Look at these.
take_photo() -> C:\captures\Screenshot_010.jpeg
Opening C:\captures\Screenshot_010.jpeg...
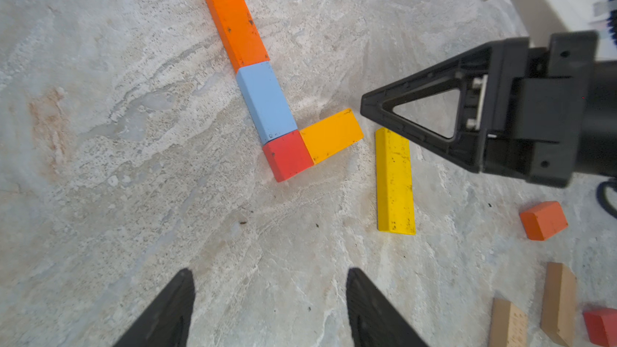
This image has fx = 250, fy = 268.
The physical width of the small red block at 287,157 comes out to 3.2 centimeters.
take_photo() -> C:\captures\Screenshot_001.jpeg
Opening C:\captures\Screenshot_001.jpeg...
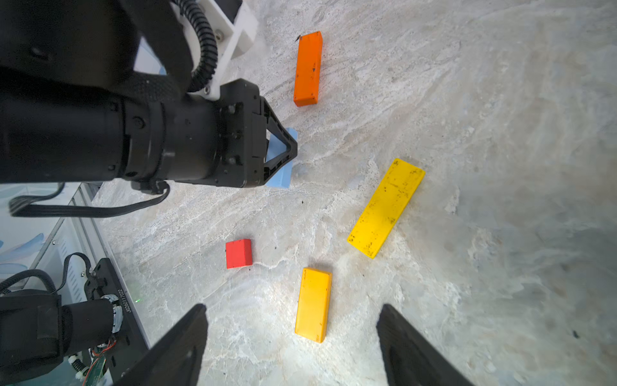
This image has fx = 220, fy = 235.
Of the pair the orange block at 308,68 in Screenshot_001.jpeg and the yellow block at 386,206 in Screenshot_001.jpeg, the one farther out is the orange block.
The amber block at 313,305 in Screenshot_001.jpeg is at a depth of 21.4 centimeters.
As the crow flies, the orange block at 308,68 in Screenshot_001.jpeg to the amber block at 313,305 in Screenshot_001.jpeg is 25.7 centimeters.
